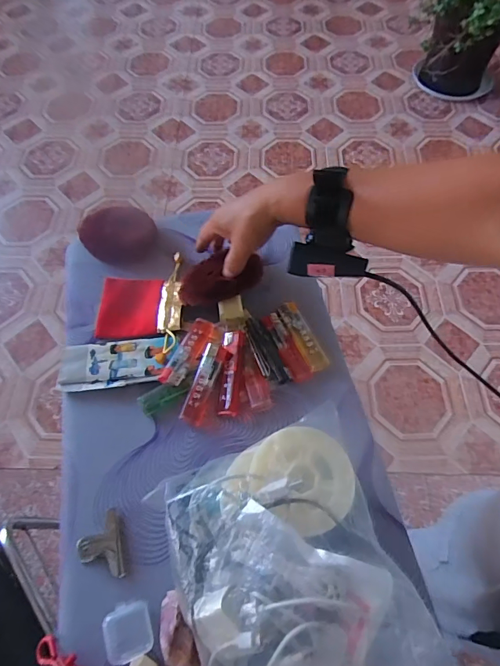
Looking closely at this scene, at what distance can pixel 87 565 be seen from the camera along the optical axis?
0.36m

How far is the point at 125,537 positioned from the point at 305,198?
0.33 m

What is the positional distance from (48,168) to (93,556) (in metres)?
1.71

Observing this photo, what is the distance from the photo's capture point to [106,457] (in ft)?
1.32

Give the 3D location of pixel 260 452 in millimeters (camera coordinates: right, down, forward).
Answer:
(9, 98, 346)

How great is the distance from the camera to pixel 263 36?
216.3 cm

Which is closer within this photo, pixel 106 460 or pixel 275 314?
pixel 106 460

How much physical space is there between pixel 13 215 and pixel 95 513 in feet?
4.96

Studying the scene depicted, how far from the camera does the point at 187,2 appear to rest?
2304 mm

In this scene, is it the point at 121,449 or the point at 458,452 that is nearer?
the point at 121,449

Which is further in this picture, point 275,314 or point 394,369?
point 394,369

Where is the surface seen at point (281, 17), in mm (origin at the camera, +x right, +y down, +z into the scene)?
(168, -1678, 2239)

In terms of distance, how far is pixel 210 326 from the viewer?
0.47 m

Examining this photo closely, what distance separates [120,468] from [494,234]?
367 mm

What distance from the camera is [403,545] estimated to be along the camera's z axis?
359 mm

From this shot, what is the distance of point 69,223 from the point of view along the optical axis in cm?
151.8

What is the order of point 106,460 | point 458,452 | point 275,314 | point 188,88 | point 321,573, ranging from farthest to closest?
point 188,88, point 458,452, point 275,314, point 106,460, point 321,573

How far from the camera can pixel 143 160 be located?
1.69 meters

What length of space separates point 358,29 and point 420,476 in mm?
2214

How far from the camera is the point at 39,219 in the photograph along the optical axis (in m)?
1.54

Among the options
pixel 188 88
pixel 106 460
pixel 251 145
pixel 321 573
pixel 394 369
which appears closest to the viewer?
pixel 321 573

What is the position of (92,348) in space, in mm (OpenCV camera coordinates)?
(-169, 16, 453)

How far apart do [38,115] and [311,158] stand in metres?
1.21
